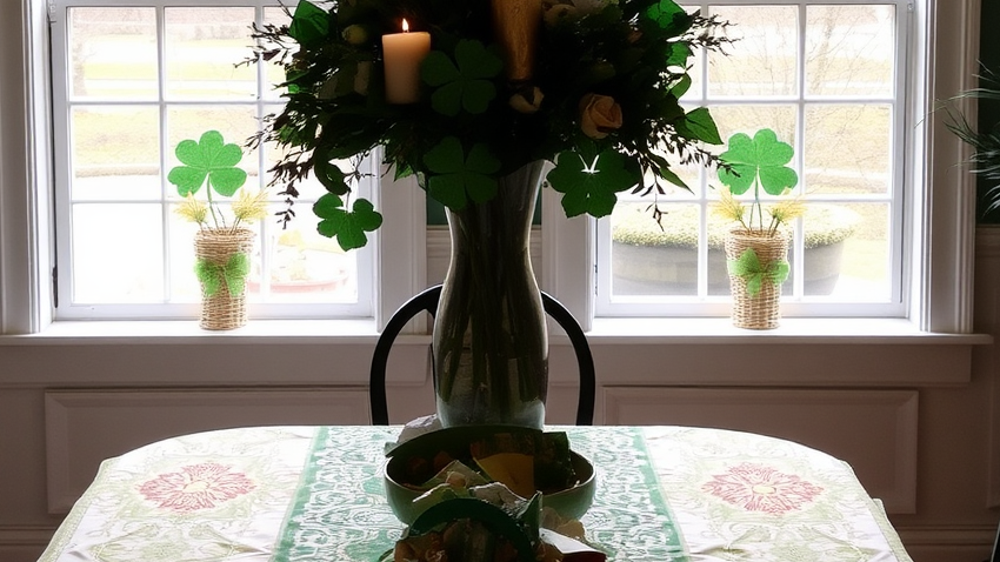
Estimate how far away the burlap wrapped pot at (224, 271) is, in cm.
357.2
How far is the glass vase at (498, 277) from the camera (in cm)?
183.2
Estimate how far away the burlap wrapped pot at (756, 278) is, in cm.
356.2
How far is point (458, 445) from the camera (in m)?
1.803
